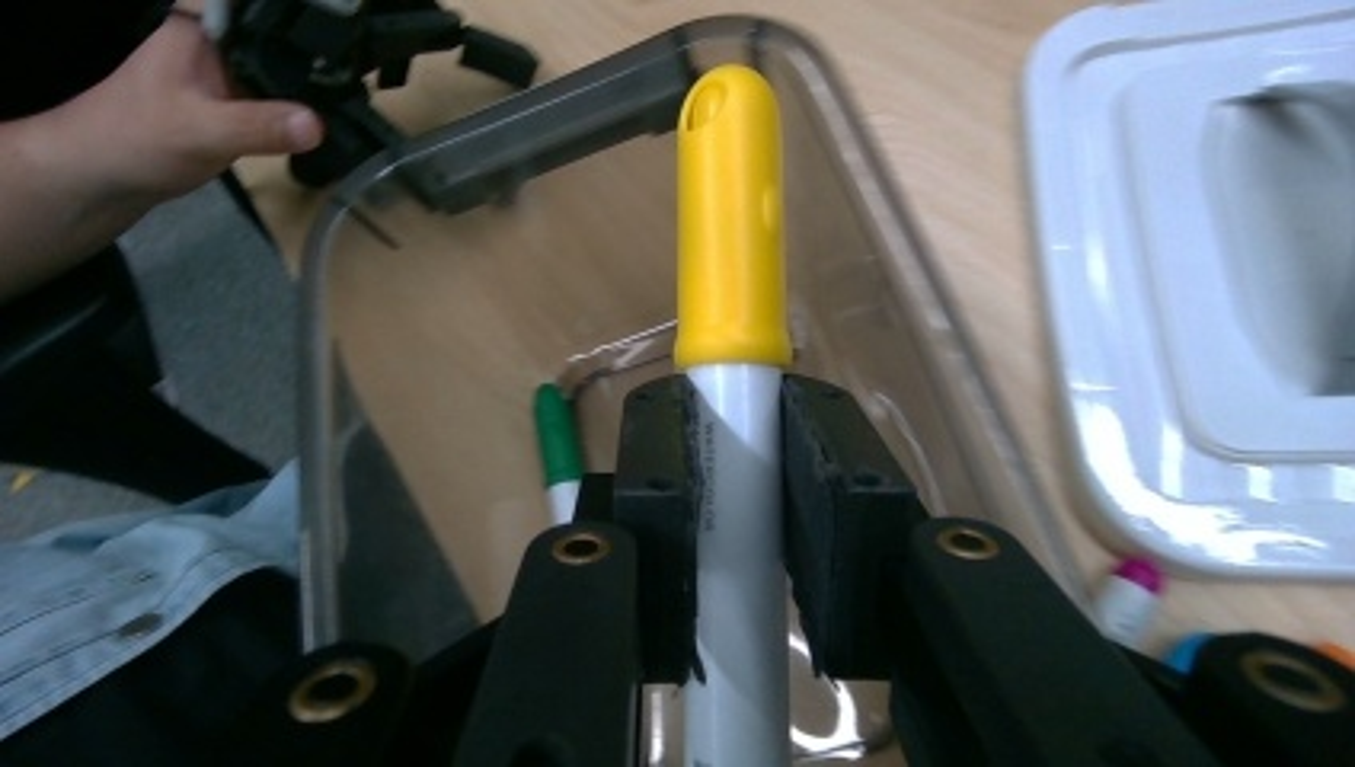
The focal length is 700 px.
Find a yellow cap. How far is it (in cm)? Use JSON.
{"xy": [733, 206], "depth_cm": 10.7}
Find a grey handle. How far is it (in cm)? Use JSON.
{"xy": [1308, 238], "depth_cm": 25.0}
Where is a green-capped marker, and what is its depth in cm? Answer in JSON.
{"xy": [554, 439], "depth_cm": 29.5}
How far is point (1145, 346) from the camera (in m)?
0.251
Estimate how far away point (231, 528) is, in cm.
36.2
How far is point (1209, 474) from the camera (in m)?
0.233
